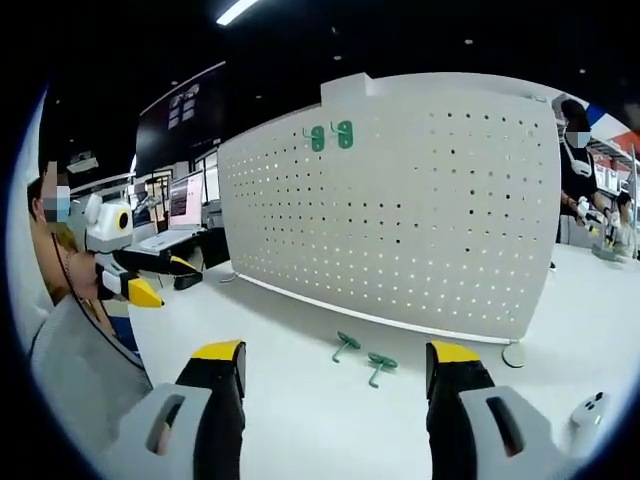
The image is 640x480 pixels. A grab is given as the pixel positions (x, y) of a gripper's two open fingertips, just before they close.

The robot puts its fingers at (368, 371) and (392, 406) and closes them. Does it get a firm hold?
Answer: No

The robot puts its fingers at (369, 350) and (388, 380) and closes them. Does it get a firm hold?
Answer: Yes

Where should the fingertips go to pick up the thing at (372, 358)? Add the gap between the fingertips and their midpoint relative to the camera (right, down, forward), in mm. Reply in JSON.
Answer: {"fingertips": [[362, 357], [400, 372]], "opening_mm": 61, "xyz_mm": [68, 166, 254]}

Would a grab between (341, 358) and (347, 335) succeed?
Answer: Yes

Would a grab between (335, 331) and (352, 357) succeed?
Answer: Yes

